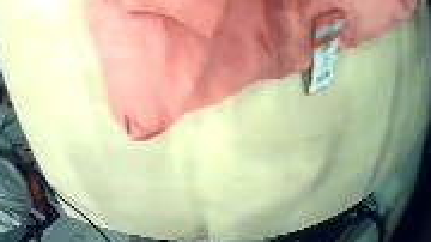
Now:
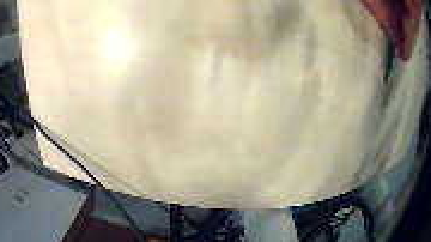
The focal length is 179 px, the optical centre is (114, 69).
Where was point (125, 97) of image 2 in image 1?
[88, 179]
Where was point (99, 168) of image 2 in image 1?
[95, 216]
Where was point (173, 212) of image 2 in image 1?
out of view
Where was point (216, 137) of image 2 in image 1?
[146, 200]
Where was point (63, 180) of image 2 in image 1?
hidden
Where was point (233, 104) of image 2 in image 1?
[144, 183]
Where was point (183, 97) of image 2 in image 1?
[115, 180]
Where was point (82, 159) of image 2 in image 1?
[84, 211]
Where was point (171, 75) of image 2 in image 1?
[103, 169]
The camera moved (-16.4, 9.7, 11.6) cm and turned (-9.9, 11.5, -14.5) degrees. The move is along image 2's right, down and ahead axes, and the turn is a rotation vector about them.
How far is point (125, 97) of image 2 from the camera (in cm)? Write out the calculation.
Match in image 1: (88, 179)
Lens distortion: too large to triangulate
Estimated depth ≈ 19.4 cm
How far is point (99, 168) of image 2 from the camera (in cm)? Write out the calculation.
Match in image 1: (95, 216)
Lens distortion: too large to triangulate
Estimated depth ≈ 24.5 cm
